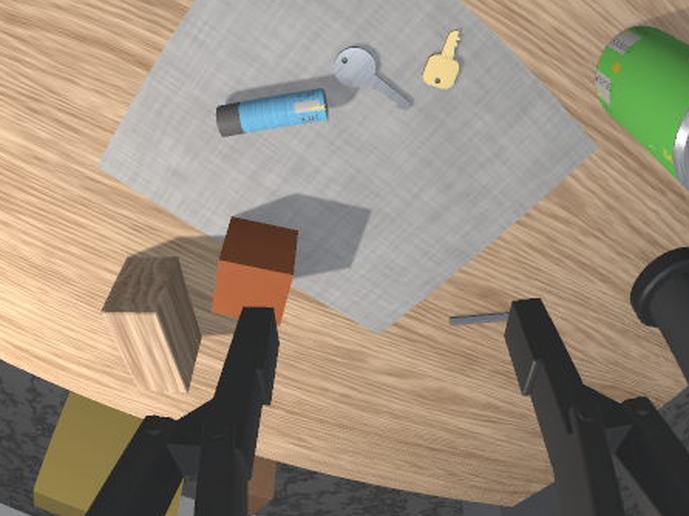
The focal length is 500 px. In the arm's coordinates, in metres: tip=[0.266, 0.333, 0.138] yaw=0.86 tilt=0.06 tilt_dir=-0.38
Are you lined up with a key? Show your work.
Key: at (363, 73)
Where the gripper would land: (362, 82)
Gap right in the picture ≈ 0.001 m
Gap up in the picture ≈ 0.006 m
Picture right, in the arm's axes = (cos(yaw), sin(yaw)) = (cos(0.86), sin(0.86)) = (0.652, 0.758)
Picture up, in the arm's axes = (-sin(yaw), cos(yaw)) = (-0.758, 0.652)
Move = gap right × picture right + gap up × picture up = 0.001 × (0.652, 0.758) + 0.006 × (-0.758, 0.652) = (-0.004, 0.005) m
Target = tip + move = (0.266, 0.333) + (-0.004, 0.005) = (0.262, 0.338) m
Distance to move = √((-0.004)² + 0.005²) = 0.006 m
Lined up (within 0.02 m)? 0.006 < 0.02, so yes
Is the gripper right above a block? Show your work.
Block: at (254, 268)
Where the gripper would land: (362, 82)
Gap right in the picture ≈ -0.076 m
Gap up in the picture ≈ -0.109 m
Picture right, in the arm's axes = (cos(yaw), sin(yaw)) = (cos(0.86), sin(0.86)) = (0.652, 0.758)
Picture up, in the arm's axes = (-sin(yaw), cos(yaw)) = (-0.758, 0.652)
Move = gap right × picture right + gap up × picture up = -0.076 × (0.652, 0.758) + (-0.109) × (-0.758, 0.652) = (0.033, -0.129) m
Target = tip + move = (0.266, 0.333) + (0.033, -0.129) = (0.299, 0.204) m
Distance to move = √(0.033² + (-0.129)²) = 0.133 m
Lined up (within 0.02 m)? 0.133 ≥ 0.02, so no
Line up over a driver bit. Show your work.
Driver bit: at (478, 319)
Where the gripper would land: (362, 82)
Gap right in the picture ≈ 0.102 m
Gap up in the picture ≈ -0.216 m
Picture right, in the arm's axes = (cos(yaw), sin(yaw)) = (cos(0.86), sin(0.86)) = (0.652, 0.758)
Picture up, in the arm's axes = (-sin(yaw), cos(yaw)) = (-0.758, 0.652)
Move = gap right × picture right + gap up × picture up = 0.102 × (0.652, 0.758) + (-0.216) × (-0.758, 0.652) = (0.230, -0.064) m
Target = tip + move = (0.266, 0.333) + (0.230, -0.064) = (0.496, 0.269) m
Distance to move = √(0.230² + (-0.064)²) = 0.239 m
Lined up before moving (within 0.02 m)? 0.239 ≥ 0.02, so no
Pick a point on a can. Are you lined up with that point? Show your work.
Can: at (683, 108)
Where the gripper would land: (362, 82)
Gap right in the picture ≈ 0.163 m
Gap up in the picture ≈ 0.027 m (measured parallel to the ground, though from here the point appears below the landing spot)
Picture right, in the arm's axes = (cos(yaw), sin(yaw)) = (cos(0.86), sin(0.86)) = (0.652, 0.758)
Picture up, in the arm's axes = (-sin(yaw), cos(yaw)) = (-0.758, 0.652)
Move = gap right × picture right + gap up × picture up = 0.163 × (0.652, 0.758) + 0.027 × (-0.758, 0.652) = (0.086, 0.141) m
Target = tip + move = (0.266, 0.333) + (0.086, 0.141) = (0.352, 0.474) m
Distance to move = √(0.086² + 0.141²) = 0.165 m
Lined up (within 0.02 m)? 0.165 ≥ 0.02, so no
